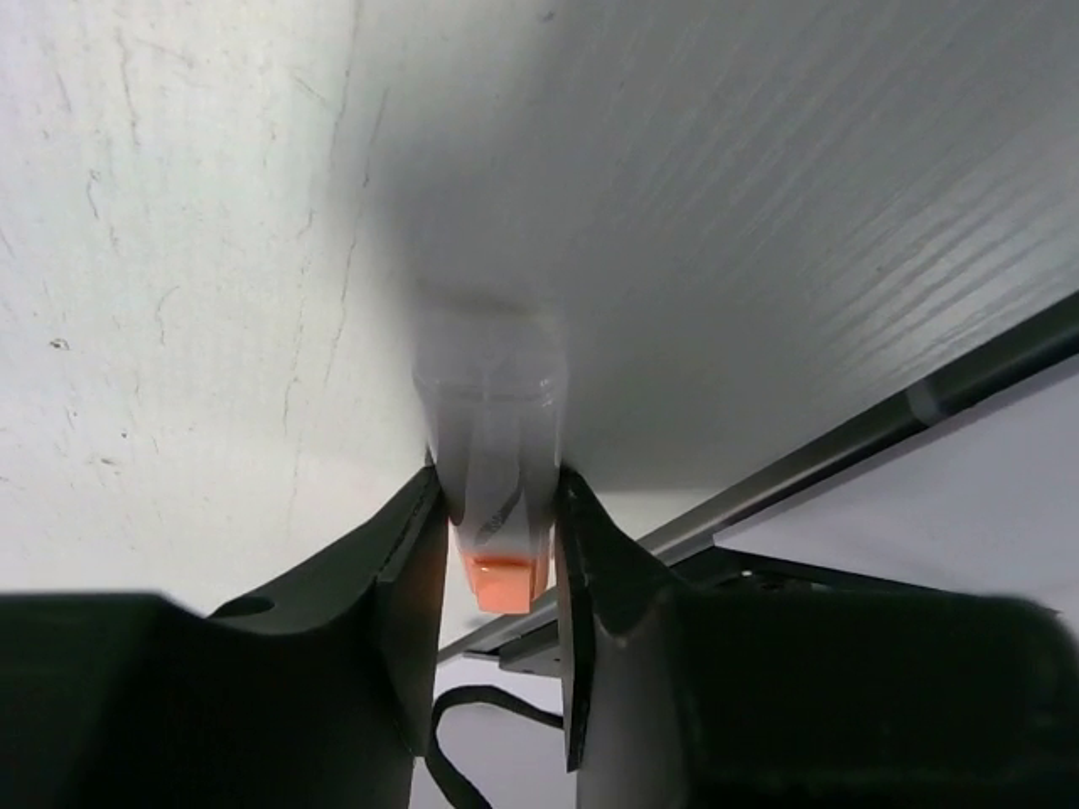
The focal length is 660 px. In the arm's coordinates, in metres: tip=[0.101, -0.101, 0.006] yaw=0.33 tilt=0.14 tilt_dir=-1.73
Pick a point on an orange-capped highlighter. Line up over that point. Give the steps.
Orange-capped highlighter: pixel (493, 506)
Spot straight below the gripper: (502, 485)
Offset right in the image: about -0.001 m
Offset up in the image: about 0.013 m (measured parallel to the ground, though from here the point appears below the landing spot)
Image right, in the arm's axes = (cos(yaw), sin(yaw)) = (cos(0.33), sin(0.33)) = (0.946, 0.324)
Image up, in the arm's axes = (-sin(yaw), cos(yaw)) = (-0.324, 0.946)
Move = offset right * image right + offset up * image up = -0.001 * (0.946, 0.324) + 0.013 * (-0.324, 0.946) = (-0.005, 0.012) m
New position = tip + move = (0.101, -0.101) + (-0.005, 0.012) = (0.096, -0.089) m
Length of the move = sqrt((-0.005)^2 + 0.012^2) = 0.013 m
Lined up before the move (within 0.02 m)? 0.013 < 0.02, so yes
